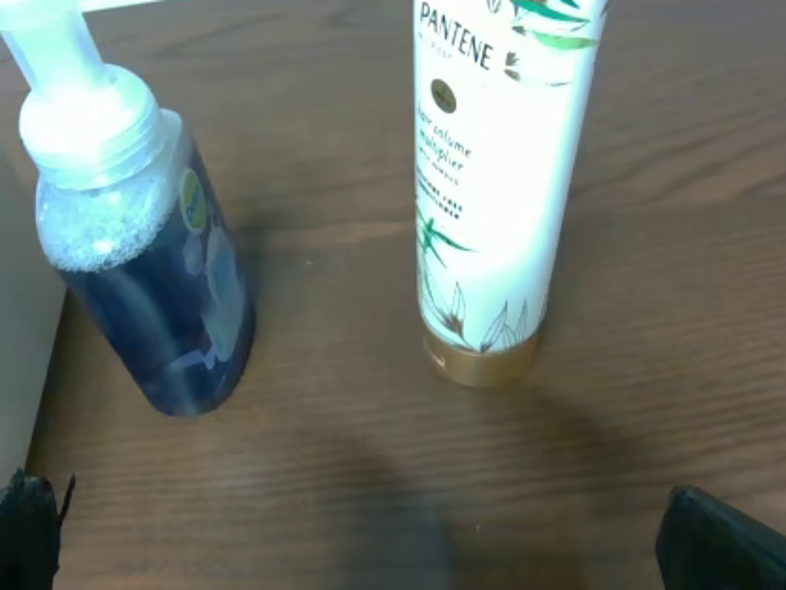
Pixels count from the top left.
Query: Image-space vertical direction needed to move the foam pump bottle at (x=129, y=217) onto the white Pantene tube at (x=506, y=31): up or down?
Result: Up.
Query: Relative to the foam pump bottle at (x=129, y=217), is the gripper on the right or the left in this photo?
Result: Right.
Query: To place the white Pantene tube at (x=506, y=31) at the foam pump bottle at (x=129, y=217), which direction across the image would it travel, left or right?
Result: Left.
